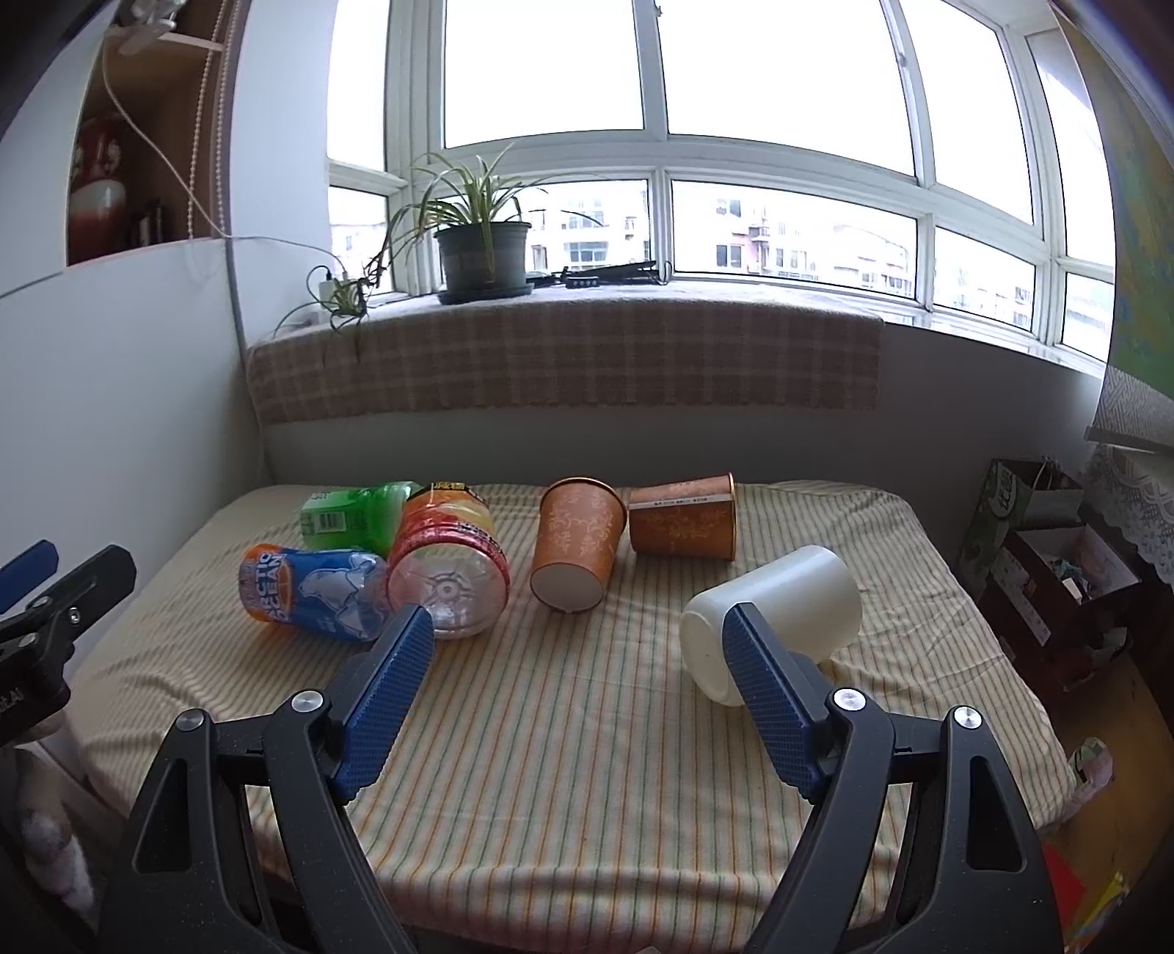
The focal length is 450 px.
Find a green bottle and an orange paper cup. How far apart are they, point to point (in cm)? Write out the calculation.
Green bottle: pixel (340, 518), depth ≈ 36.4 cm
Orange paper cup: pixel (580, 525), depth ≈ 32.1 cm
Offset across the image ≈ 21.4 cm
Depth offset = 36.4 - 32.1 = 4.3 cm
Straight-line distance = √(offset across the image² + depth offset²) = √(21.4² + 4.3²) = 21.8 cm
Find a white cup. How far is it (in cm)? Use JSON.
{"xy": [808, 597], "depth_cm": 22.2}
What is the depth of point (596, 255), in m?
1.184
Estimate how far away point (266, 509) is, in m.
0.477
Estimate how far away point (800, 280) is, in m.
1.132
